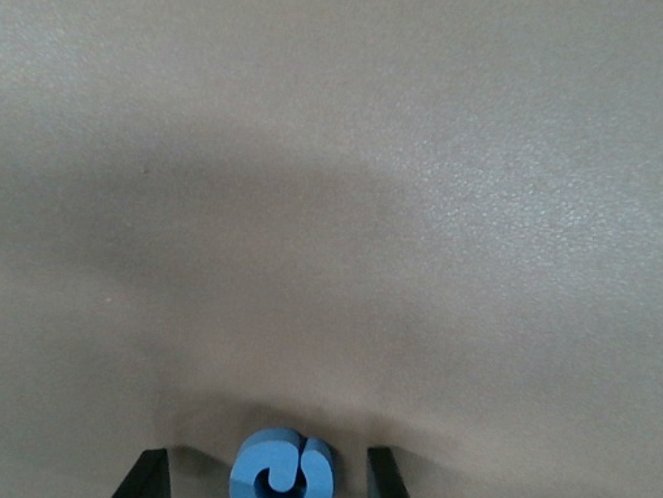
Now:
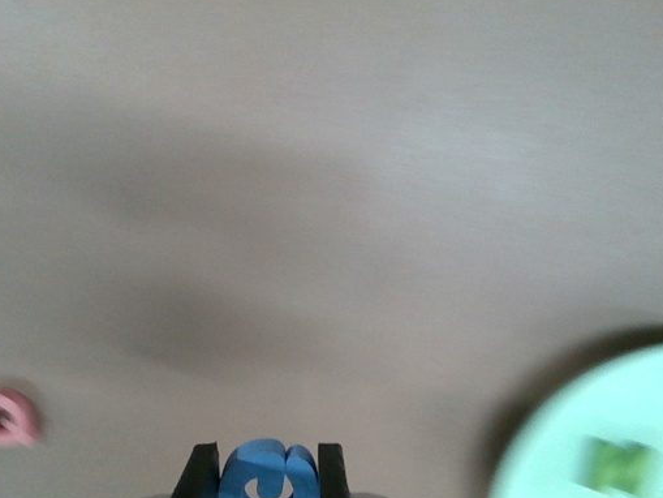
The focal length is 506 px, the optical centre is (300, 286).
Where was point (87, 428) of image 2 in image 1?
out of view
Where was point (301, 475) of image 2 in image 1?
moved
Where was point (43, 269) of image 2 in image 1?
[233, 397]
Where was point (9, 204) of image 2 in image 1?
[188, 283]
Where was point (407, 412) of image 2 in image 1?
out of view
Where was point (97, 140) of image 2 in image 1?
[364, 178]
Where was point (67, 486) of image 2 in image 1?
out of view
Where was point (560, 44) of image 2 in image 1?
out of view
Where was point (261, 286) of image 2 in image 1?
[620, 442]
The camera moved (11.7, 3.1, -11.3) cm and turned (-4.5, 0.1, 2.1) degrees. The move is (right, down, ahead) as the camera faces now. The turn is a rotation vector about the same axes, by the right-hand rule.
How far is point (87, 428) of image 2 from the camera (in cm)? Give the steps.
In image 1: out of view, so can't triangulate
Depth by eye ≈ 29.0 cm
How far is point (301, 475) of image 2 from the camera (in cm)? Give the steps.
In image 1: it moved, so can't triangulate
Depth by eye ≈ 14.3 cm
